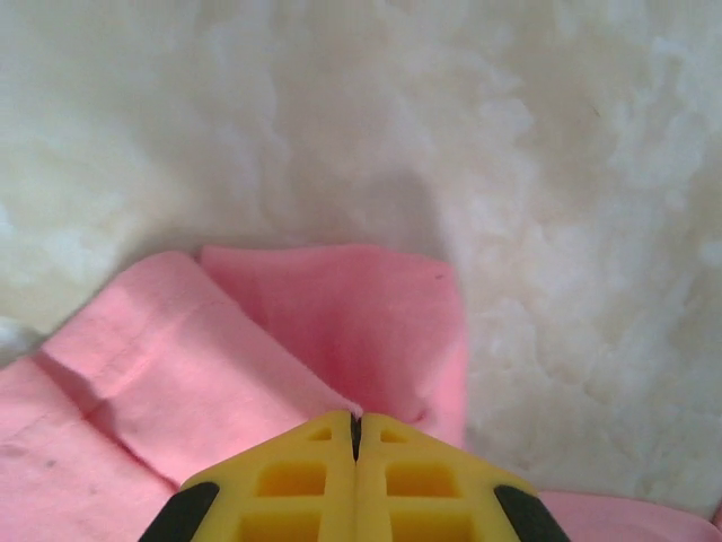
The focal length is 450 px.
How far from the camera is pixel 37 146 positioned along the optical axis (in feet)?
0.377

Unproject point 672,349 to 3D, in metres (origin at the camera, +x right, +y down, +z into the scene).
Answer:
(0.153, 0.036, 0.210)

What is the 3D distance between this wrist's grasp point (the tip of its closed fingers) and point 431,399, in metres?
0.065

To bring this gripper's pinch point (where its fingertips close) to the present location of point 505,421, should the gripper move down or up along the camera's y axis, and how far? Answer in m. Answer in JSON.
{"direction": "down", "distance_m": 0.028}

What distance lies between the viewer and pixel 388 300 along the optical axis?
14.6cm

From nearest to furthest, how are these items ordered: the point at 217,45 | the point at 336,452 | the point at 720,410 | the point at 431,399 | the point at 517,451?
the point at 336,452 → the point at 217,45 → the point at 431,399 → the point at 517,451 → the point at 720,410

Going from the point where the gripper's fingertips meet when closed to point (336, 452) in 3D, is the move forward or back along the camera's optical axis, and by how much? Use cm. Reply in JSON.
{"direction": "back", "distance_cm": 2.0}

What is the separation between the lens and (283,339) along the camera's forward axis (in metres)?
0.143

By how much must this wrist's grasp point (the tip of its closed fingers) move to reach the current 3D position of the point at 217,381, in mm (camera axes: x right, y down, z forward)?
(-39, -4, 32)

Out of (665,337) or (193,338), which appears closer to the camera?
(193,338)

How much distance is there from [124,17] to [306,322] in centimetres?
9.8

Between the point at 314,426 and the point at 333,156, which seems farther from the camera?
the point at 333,156

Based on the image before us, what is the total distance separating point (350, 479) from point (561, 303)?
0.479 feet

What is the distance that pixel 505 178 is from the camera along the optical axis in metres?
0.161

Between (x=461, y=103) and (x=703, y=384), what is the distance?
0.195m

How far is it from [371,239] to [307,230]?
22 millimetres

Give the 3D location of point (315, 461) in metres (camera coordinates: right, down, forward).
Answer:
(-0.006, 0.030, 0.071)

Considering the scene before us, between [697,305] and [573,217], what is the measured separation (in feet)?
0.302

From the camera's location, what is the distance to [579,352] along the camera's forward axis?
0.627 ft

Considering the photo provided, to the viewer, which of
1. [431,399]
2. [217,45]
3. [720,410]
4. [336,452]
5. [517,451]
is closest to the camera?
[336,452]

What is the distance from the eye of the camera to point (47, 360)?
0.405 feet

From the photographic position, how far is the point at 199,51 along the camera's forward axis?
0.122m

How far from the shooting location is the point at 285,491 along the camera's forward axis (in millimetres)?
73

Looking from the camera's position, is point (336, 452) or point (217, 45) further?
point (217, 45)

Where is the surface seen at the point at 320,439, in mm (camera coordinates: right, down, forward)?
(-6, 30, 81)

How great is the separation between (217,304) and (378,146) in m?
0.071

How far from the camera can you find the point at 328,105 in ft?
0.447
